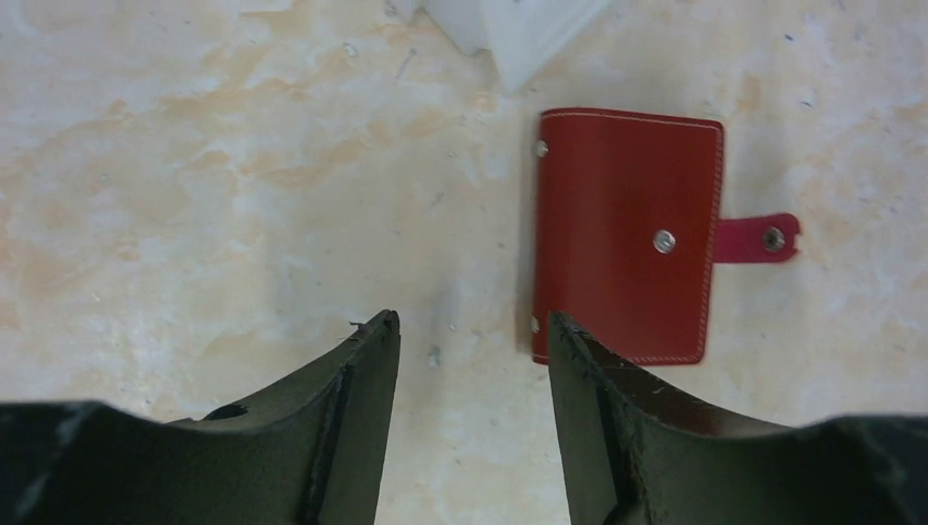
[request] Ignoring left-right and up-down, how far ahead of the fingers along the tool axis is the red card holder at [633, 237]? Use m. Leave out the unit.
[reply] 0.050
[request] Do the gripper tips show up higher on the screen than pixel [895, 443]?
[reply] yes
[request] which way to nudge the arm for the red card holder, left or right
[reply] right
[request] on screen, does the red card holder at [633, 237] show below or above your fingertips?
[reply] above
